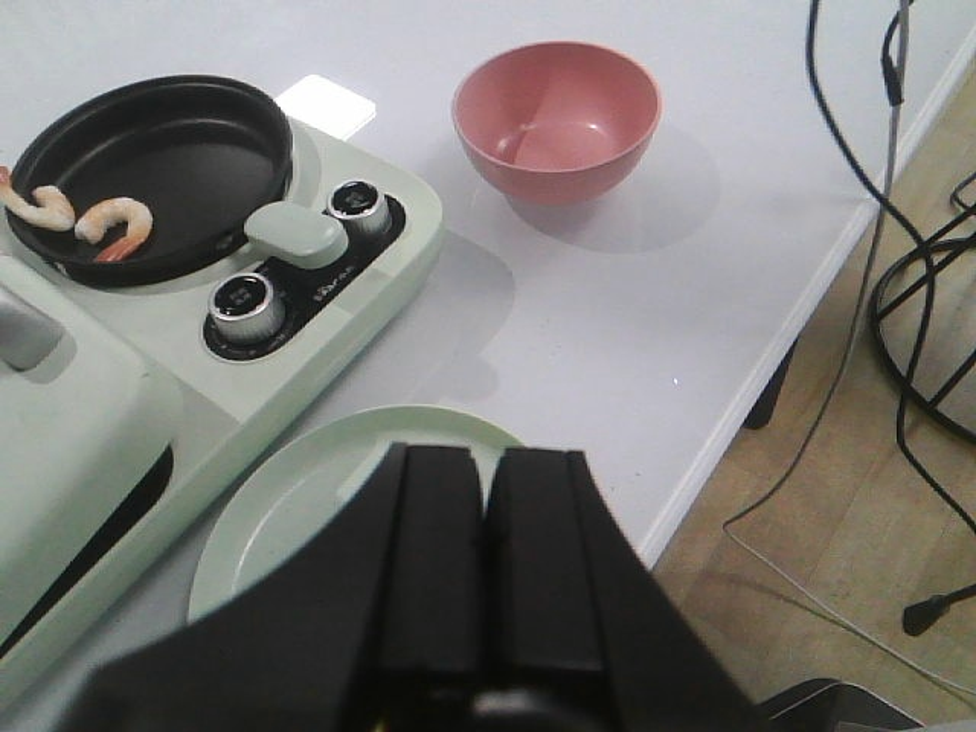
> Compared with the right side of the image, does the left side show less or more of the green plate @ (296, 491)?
more
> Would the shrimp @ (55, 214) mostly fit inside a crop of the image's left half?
yes
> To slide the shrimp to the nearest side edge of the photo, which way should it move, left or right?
left
